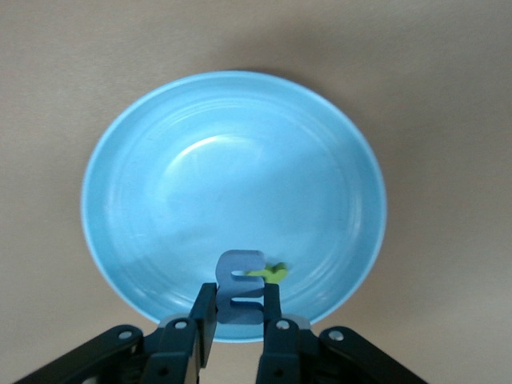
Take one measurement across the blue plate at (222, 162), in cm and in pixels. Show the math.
Real size ≈ 19.2 cm
Edges: (82, 195), (385, 197)
Size in pixels = √((385 − 82)² + (197 − 195)²) = 303 px
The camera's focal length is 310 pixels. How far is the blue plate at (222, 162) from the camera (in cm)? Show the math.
Depth = focal length × real size / size in pixels = 310 × 19.2 / 303 = 19.6 cm
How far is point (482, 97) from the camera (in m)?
0.204
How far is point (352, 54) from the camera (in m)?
0.192
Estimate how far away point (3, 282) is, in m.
0.250
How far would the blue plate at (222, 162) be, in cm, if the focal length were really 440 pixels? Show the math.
Depth = focal length × real size / size in pixels = 440 × 19.2 / 303 = 27.9 cm
